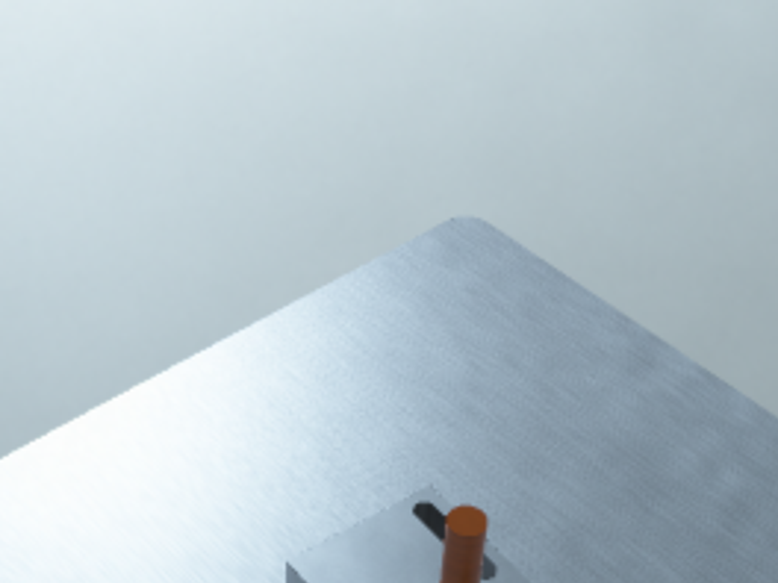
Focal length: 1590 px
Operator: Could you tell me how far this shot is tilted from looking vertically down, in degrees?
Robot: approx. 50°
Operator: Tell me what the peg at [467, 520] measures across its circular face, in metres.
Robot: approx. 0.015 m
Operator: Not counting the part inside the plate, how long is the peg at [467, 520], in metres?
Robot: approx. 0.055 m
